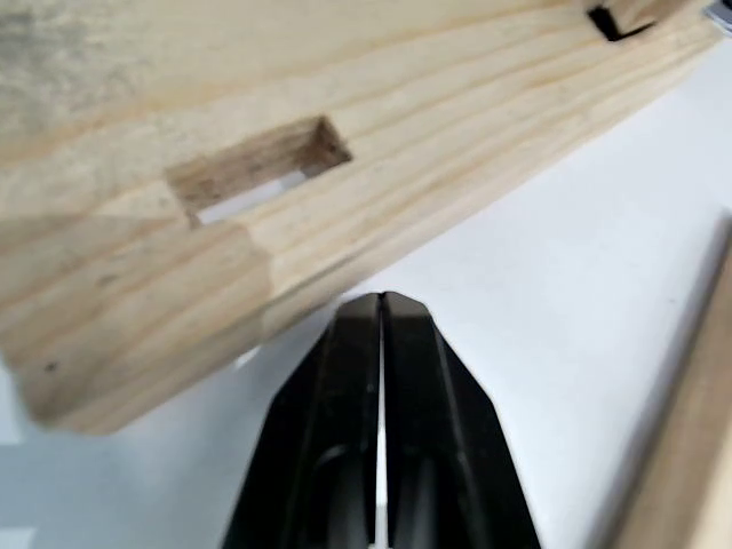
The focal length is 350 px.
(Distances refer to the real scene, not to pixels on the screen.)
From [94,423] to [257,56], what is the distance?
88mm

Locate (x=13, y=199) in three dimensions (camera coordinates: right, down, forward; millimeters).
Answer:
(-66, -17, 63)

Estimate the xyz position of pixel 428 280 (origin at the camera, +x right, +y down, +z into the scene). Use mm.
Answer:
(19, -4, 114)

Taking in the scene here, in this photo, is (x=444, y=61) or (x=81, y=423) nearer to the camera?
(x=81, y=423)

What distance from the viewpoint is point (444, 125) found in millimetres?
99

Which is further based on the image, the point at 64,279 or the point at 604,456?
the point at 604,456

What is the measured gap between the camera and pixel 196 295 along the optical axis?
6.9 centimetres

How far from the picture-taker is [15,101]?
0.217ft

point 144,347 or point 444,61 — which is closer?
point 144,347

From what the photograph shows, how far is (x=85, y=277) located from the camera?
63 mm

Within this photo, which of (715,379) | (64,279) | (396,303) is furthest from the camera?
(715,379)

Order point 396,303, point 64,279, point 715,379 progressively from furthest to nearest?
point 715,379 > point 396,303 > point 64,279

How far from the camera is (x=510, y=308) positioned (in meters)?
0.118

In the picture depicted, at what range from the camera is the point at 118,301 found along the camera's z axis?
64 mm

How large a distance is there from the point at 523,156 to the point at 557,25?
0.189ft

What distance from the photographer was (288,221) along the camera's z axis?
0.258 feet

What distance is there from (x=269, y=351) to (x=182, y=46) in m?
0.076

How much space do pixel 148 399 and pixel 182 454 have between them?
18mm

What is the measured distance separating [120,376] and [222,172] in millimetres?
49

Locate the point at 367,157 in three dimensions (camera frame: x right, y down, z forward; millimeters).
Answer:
(-1, -34, 87)

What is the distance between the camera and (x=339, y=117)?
88mm

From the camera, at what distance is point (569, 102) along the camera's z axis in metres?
0.116

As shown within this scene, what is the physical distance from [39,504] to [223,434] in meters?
0.039
